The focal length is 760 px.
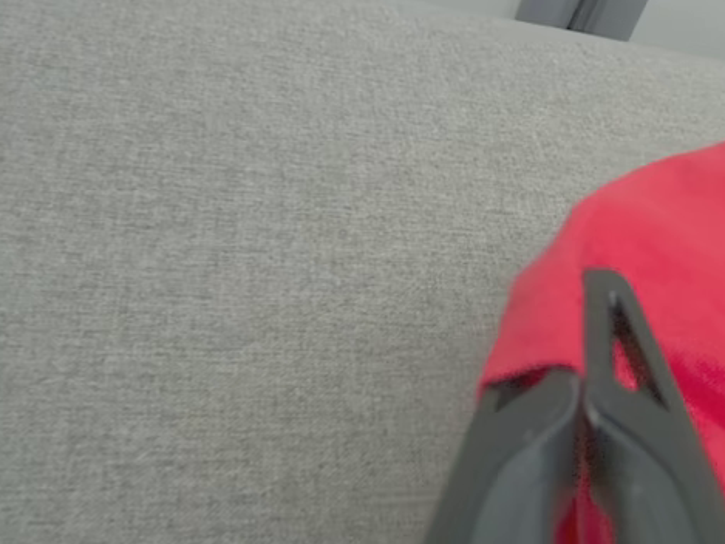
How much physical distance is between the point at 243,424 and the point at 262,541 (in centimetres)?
2.7

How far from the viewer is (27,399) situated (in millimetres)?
192

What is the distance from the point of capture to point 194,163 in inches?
9.47

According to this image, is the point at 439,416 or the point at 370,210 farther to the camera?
the point at 370,210

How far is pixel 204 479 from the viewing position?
0.603 feet

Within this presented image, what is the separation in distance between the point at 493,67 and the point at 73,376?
0.615 feet

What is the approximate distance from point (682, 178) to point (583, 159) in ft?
0.492

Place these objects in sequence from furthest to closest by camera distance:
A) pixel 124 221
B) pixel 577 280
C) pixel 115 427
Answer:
1. pixel 124 221
2. pixel 115 427
3. pixel 577 280

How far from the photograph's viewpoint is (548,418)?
76 mm

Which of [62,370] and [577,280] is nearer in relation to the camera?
[577,280]

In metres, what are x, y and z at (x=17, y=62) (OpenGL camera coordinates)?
(-0.100, 0.063, -0.258)

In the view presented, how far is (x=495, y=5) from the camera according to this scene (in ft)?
2.081

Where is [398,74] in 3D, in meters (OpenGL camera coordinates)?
(0.012, 0.073, -0.288)

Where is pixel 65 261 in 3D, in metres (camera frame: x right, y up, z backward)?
(-0.070, 0.004, -0.214)

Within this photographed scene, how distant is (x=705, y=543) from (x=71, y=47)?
0.839ft

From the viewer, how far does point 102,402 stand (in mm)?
192

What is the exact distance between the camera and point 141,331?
20.5 centimetres

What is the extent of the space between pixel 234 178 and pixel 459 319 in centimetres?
7.7

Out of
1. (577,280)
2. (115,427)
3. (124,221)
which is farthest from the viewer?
(124,221)

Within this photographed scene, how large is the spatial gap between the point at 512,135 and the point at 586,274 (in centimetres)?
18.4

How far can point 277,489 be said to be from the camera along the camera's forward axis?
0.604 ft

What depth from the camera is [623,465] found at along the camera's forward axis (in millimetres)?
71

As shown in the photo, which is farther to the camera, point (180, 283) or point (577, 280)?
point (180, 283)
